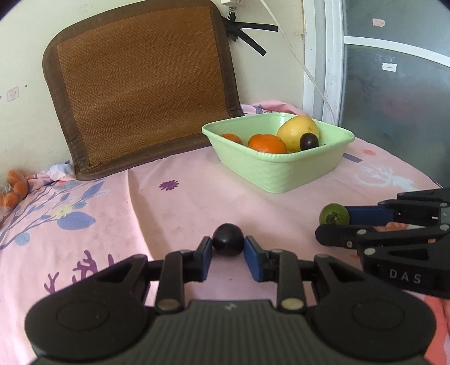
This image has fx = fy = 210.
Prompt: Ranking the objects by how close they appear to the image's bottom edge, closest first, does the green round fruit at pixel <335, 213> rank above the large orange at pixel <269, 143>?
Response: Yes

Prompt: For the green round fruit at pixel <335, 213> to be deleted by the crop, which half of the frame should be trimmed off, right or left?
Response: Right

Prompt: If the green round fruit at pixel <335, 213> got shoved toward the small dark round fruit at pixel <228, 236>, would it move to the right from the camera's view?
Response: No

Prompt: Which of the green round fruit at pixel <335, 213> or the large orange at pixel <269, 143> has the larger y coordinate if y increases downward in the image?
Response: The green round fruit

